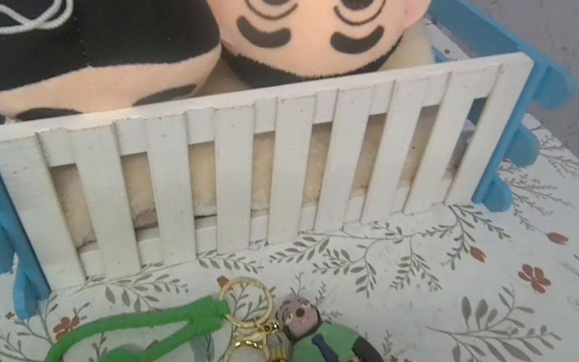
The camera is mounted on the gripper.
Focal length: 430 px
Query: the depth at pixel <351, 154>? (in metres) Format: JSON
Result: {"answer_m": 0.245}
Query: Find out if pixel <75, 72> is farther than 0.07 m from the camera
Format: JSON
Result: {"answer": true}
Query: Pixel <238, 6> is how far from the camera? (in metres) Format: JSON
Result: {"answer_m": 0.229}
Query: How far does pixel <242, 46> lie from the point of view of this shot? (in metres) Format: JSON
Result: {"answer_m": 0.237}
